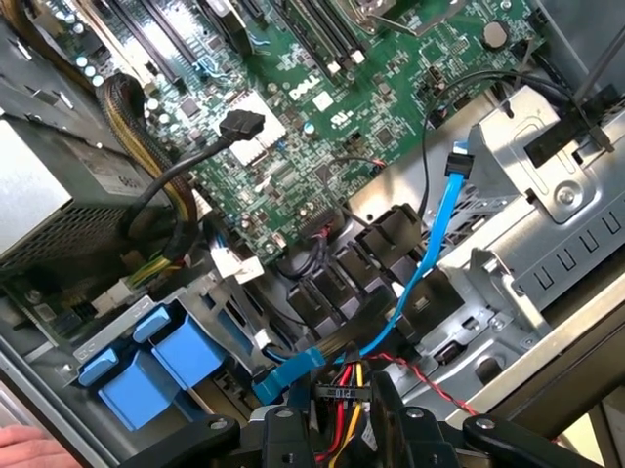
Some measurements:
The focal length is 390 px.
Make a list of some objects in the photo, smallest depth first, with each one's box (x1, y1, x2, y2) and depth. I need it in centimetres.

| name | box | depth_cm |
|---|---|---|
| blue plastic drive bracket | [78, 348, 119, 387] | 17.2 |
| blue plastic drive bracket | [133, 306, 171, 343] | 17.2 |
| blue plastic drive bracket | [98, 351, 181, 431] | 17.9 |
| blue plastic drive bracket | [152, 316, 226, 390] | 17.9 |
| black power connector cable | [120, 109, 265, 234] | 23.6 |
| black power connector cable | [275, 238, 321, 282] | 30.6 |
| green motherboard | [51, 0, 542, 263] | 31.0 |

